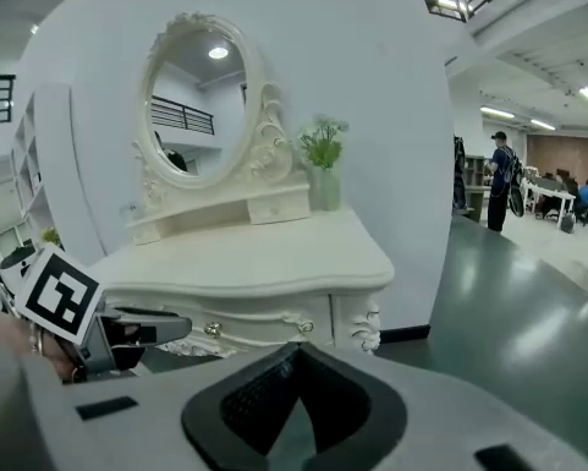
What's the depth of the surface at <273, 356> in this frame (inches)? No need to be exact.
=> ~3 in
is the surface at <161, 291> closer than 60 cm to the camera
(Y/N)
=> Y
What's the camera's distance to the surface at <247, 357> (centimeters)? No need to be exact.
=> ~8 cm
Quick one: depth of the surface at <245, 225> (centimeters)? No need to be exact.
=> ~55 cm
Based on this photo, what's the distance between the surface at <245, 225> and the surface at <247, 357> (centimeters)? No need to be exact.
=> ~49 cm
